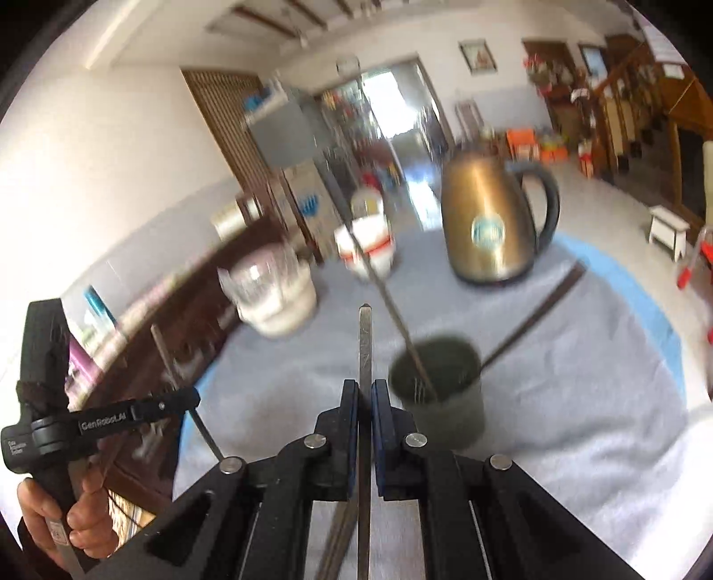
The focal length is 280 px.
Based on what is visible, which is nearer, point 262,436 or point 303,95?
point 262,436

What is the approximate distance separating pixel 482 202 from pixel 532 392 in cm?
26.5

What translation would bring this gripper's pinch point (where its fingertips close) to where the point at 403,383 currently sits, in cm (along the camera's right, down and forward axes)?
(3.6, 2.3, 10.3)

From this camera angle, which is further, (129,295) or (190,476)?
(129,295)

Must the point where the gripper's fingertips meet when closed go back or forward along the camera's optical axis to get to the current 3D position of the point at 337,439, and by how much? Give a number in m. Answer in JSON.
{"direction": "back", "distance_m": 0.043}

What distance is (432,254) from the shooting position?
569 millimetres

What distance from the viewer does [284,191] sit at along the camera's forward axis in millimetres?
1473

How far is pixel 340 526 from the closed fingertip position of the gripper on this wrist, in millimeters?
203

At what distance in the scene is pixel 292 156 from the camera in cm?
249.7

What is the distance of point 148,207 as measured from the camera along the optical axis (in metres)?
1.304

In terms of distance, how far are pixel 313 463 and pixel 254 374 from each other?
1.534 feet

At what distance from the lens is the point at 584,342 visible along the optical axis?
25.6cm

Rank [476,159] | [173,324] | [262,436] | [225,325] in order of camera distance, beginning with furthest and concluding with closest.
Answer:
[225,325] → [173,324] → [262,436] → [476,159]

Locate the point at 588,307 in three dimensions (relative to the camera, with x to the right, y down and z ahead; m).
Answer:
(0.318, -0.011, 0.284)

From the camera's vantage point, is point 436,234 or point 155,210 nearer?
point 436,234

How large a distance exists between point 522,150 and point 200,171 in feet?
12.778

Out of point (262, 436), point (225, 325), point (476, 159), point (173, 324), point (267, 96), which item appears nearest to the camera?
point (476, 159)

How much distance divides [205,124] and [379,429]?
2.870m

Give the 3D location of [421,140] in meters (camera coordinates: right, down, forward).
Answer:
(1.021, -2.933, 3.855)

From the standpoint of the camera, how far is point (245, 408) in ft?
1.396

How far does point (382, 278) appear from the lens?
572 mm

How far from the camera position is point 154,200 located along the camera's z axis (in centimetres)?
134.8

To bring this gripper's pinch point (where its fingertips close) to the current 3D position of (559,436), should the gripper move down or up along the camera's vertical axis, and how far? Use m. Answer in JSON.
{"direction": "down", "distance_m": 0.082}

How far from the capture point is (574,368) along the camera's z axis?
24.2 cm

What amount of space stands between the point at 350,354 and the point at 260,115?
3.005 meters

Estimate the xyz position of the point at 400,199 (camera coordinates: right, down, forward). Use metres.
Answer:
(0.512, -1.480, 3.281)

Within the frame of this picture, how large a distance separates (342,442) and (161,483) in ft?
2.061
